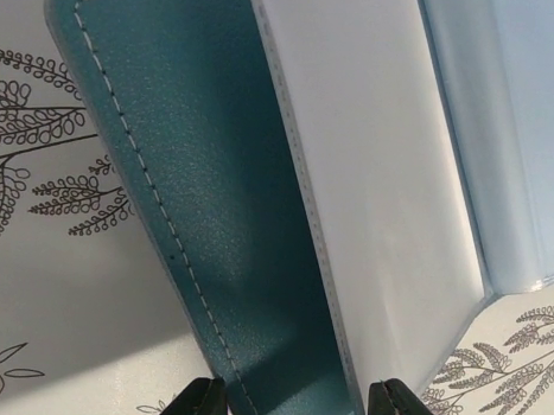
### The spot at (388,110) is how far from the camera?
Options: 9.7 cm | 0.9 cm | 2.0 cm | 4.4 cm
9.7 cm

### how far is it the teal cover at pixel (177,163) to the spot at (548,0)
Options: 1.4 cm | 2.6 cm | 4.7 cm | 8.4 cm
8.4 cm

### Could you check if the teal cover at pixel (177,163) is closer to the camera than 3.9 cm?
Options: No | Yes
No

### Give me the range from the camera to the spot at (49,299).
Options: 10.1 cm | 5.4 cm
10.1 cm

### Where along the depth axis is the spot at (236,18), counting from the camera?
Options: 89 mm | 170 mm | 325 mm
89 mm

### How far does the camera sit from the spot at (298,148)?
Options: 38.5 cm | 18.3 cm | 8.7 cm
8.7 cm

